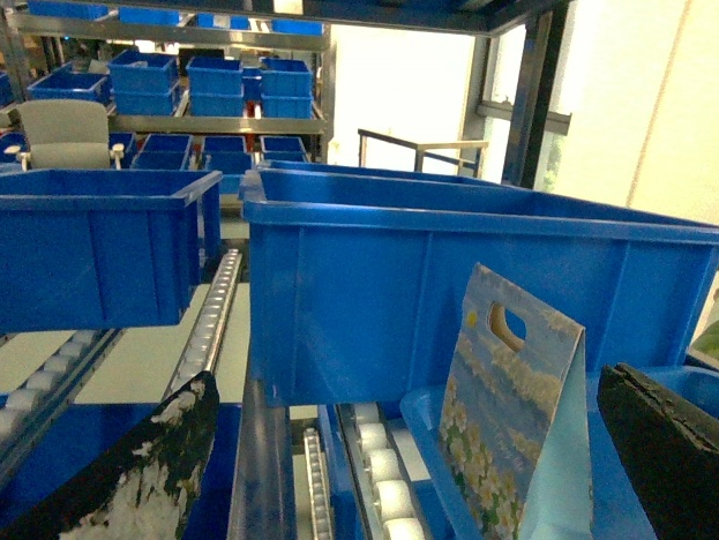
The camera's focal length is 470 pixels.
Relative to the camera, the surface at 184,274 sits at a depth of 62.6cm.
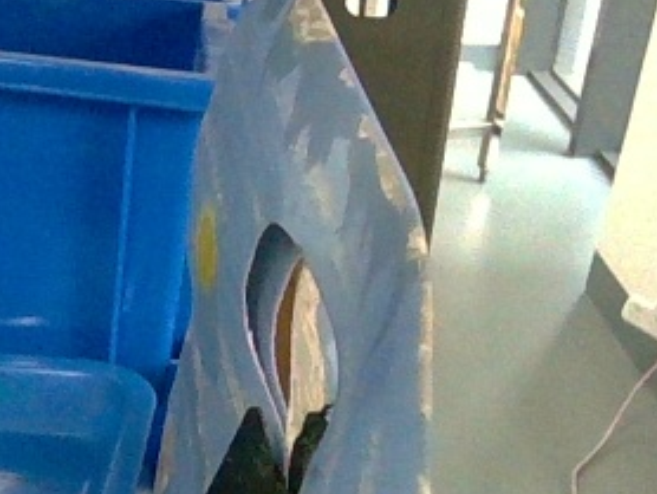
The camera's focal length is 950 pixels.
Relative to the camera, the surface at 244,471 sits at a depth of 8.6cm.
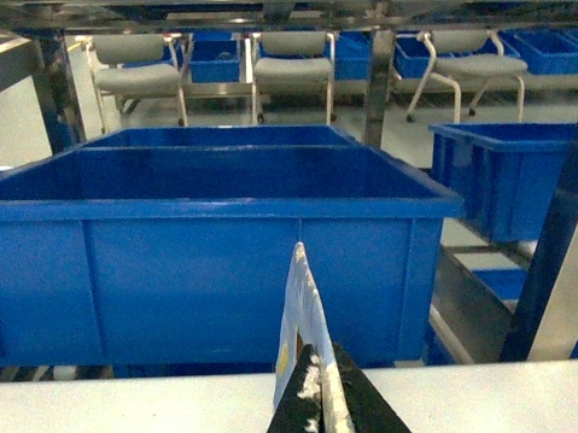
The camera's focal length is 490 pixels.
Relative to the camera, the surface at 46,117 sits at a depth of 103.2cm.
